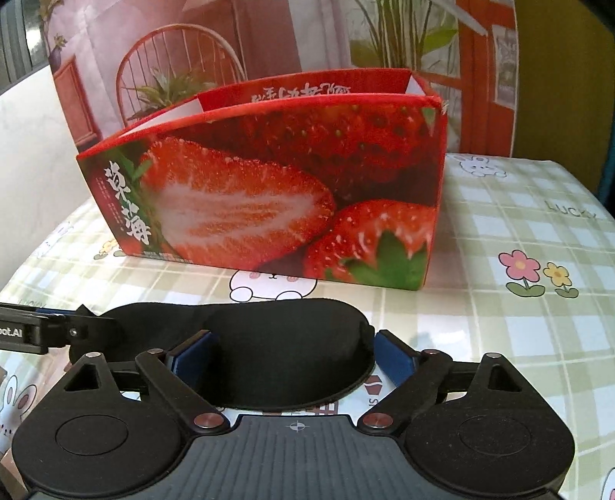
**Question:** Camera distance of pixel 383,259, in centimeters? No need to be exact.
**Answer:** About 18 centimeters

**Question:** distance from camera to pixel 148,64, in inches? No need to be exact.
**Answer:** About 19 inches

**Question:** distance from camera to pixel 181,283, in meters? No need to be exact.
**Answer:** About 0.24 meters

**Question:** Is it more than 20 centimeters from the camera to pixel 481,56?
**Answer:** Yes

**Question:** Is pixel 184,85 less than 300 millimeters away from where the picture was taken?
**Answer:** No

